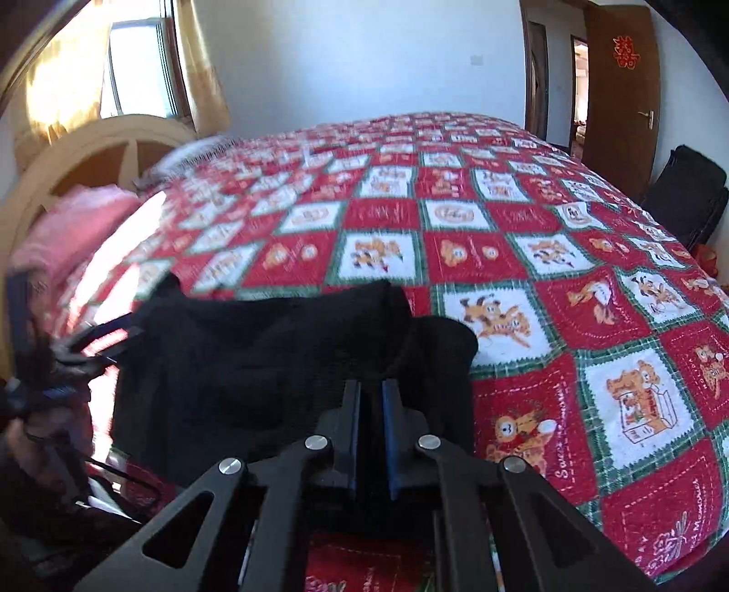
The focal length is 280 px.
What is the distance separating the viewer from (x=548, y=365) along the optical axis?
0.15 metres

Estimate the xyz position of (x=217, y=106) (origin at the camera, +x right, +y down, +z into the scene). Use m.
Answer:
(-1.047, -1.445, 1.339)

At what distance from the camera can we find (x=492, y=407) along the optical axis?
0.485 ft

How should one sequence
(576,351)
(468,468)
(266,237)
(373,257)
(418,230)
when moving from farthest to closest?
(266,237), (418,230), (373,257), (576,351), (468,468)

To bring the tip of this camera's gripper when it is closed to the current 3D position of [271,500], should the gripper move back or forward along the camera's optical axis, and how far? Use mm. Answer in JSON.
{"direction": "back", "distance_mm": 77}

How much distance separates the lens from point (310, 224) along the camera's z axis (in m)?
0.35

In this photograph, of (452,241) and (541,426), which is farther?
(452,241)

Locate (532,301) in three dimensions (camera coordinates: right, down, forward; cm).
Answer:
(13.6, -1.0, 20.3)

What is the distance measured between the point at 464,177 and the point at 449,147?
202mm

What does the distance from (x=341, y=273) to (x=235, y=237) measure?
21.8 cm

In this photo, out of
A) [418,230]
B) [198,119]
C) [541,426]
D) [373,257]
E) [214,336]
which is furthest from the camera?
[198,119]

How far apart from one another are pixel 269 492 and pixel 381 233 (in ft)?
0.96

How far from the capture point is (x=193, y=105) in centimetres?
123.1

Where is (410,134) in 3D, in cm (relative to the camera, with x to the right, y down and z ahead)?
(13.6, -56.3, 74.6)

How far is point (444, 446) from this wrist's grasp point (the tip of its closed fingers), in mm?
60

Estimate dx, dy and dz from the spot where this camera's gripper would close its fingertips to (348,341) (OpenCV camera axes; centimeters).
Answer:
(-1.2, -2.1, 2.5)

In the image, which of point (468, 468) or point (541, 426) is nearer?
point (468, 468)

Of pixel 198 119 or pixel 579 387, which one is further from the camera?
pixel 198 119

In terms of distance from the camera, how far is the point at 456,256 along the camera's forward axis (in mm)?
267

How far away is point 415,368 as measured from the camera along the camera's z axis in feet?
0.45

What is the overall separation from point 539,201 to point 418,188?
7.83 inches

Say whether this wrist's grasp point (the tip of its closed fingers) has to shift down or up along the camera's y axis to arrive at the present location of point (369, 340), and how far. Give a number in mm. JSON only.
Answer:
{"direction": "up", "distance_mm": 22}

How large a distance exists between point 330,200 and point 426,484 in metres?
0.41

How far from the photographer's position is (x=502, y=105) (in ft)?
5.35

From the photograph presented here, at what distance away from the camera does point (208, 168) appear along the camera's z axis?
875 millimetres

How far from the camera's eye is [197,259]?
347mm

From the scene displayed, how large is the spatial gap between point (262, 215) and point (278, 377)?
351mm
